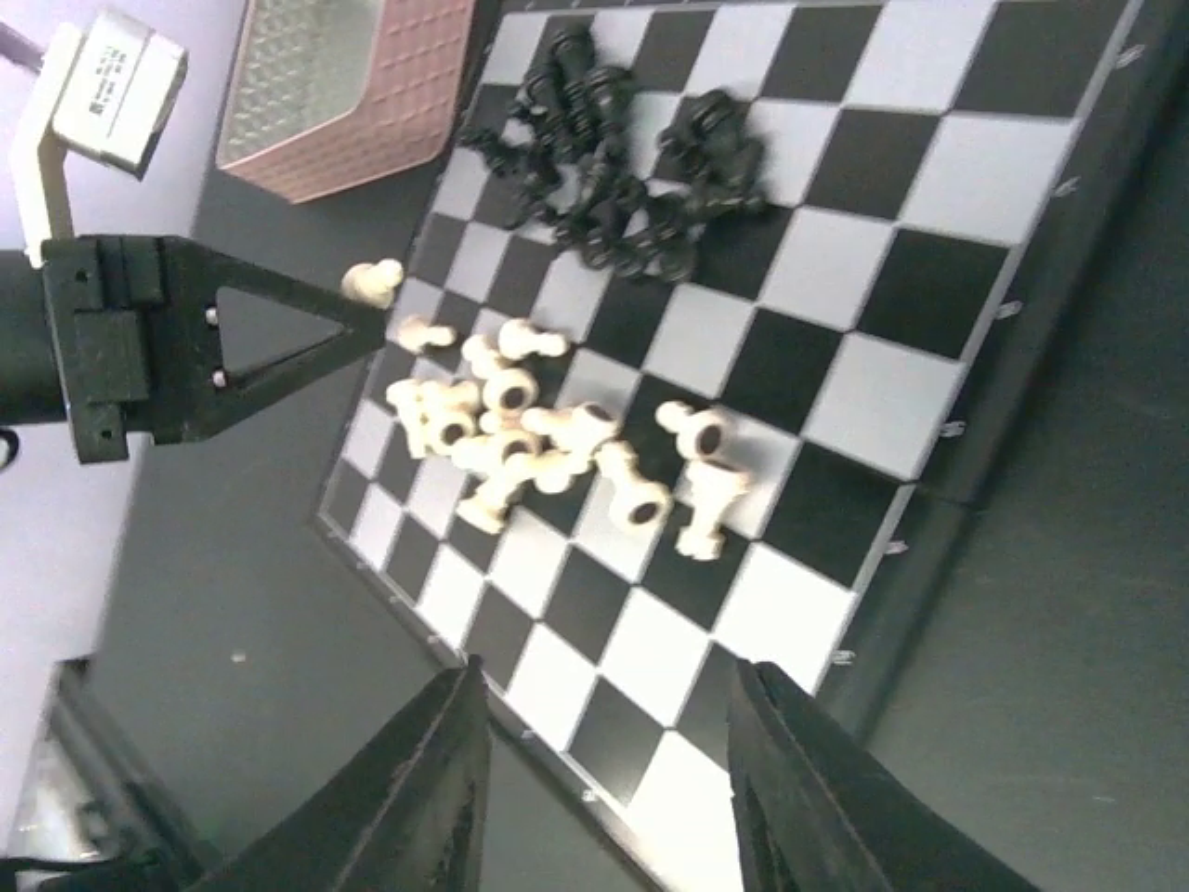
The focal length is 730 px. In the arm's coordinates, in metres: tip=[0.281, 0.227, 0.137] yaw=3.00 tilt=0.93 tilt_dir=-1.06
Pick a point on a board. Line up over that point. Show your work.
Board: at (926, 129)
Where the gripper would land: (895, 663)
Offset right in the picture: about 0.023 m
Offset up in the picture: about 0.141 m
Picture right, in the arm's axes = (cos(yaw), sin(yaw)) = (cos(3.00), sin(3.00)) = (-0.990, 0.141)
Picture up, in the arm's axes = (-sin(yaw), cos(yaw)) = (-0.141, -0.990)
Move = offset right * picture right + offset up * picture up = 0.023 * (-0.990, 0.141) + 0.141 * (-0.141, -0.990) = (-0.043, -0.136) m
Target = tip + move = (0.281, 0.227) + (-0.043, -0.136) = (0.238, 0.091) m
Distance to move = sqrt((-0.043)^2 + (-0.136)^2) = 0.143 m
Lined up before the move (within 0.02 m)? 0.143 >= 0.02, so no
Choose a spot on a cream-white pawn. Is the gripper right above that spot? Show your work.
Cream-white pawn: at (719, 484)
Where the gripper would land: (895, 663)
Offset right in the picture: about -0.038 m
Offset up in the picture: about 0.048 m
Picture right, in the arm's axes = (cos(yaw), sin(yaw)) = (cos(3.00), sin(3.00)) = (-0.990, 0.141)
Picture up, in the arm's axes = (-sin(yaw), cos(yaw)) = (-0.141, -0.990)
Move = offset right * picture right + offset up * picture up = -0.038 * (-0.990, 0.141) + 0.048 * (-0.141, -0.990) = (0.031, -0.053) m
Target = tip + move = (0.281, 0.227) + (0.031, -0.053) = (0.312, 0.174) m
Distance to move = sqrt(0.031^2 + (-0.053)^2) = 0.061 m
Lined up (within 0.02 m)? 0.061 >= 0.02, so no
